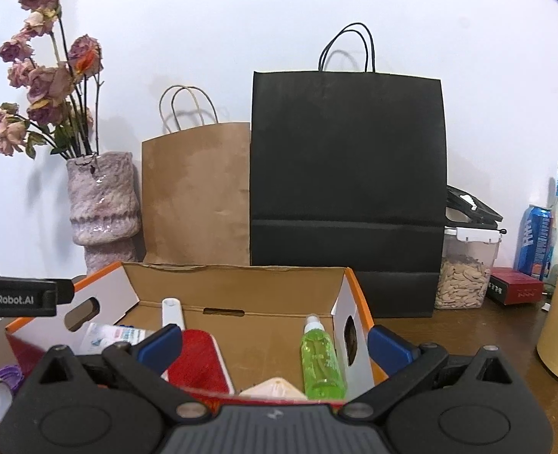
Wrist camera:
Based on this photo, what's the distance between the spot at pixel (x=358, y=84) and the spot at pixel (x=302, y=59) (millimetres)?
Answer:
153
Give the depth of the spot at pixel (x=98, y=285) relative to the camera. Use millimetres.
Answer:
320
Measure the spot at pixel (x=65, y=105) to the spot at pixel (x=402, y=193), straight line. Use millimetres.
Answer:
509
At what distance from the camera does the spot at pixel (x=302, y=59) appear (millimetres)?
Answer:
425
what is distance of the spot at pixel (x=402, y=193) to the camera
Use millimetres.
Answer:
335
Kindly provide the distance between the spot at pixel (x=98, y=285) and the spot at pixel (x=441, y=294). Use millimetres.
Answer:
484
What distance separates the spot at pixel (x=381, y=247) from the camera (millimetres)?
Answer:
349
